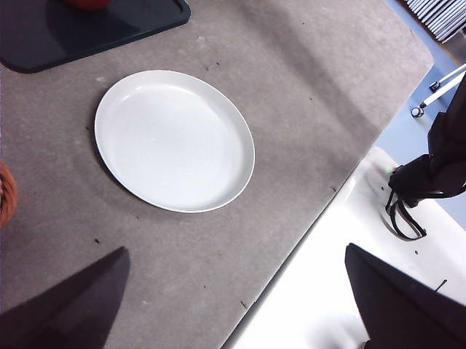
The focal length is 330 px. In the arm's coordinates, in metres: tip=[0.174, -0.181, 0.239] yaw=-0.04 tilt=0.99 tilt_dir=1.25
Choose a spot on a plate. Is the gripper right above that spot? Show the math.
Plate: at (173, 139)
Spot straight below the gripper: (144, 333)
Error right in the image ≈ 0.000 m
Error up in the image ≈ 0.206 m
Image right, in the arm's axes = (cos(yaw), sin(yaw)) = (cos(-0.04), sin(-0.04)) = (0.999, -0.040)
Image up, in the arm's axes = (-sin(yaw), cos(yaw)) = (0.040, 0.999)
Move = error right × image right + error up × image up = 0.000 × (0.999, -0.040) + 0.206 × (0.040, 0.999) = (0.008, 0.206) m
Goal = tip + move = (0.174, -0.181) + (0.008, 0.206) = (0.182, 0.025) m
Distance to move = √(0.008² + 0.206²) = 0.206 m
Lined up (within 0.02 m)? 0.206 ≥ 0.02, so no
